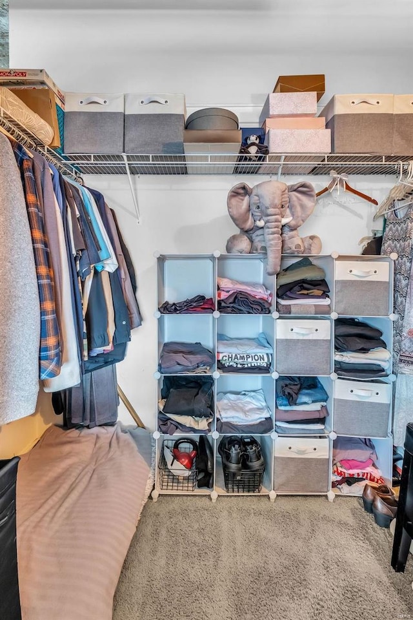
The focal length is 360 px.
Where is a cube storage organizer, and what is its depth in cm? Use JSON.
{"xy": [288, 358], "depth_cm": 176.3}
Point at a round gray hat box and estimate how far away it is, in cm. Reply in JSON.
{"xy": [212, 119], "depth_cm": 172.8}
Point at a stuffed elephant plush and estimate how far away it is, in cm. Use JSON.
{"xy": [271, 220], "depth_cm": 166.8}
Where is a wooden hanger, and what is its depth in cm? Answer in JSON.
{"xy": [344, 186], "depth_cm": 195.5}
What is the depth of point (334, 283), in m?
1.752
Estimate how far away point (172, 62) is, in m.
2.021
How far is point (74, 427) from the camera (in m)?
2.031
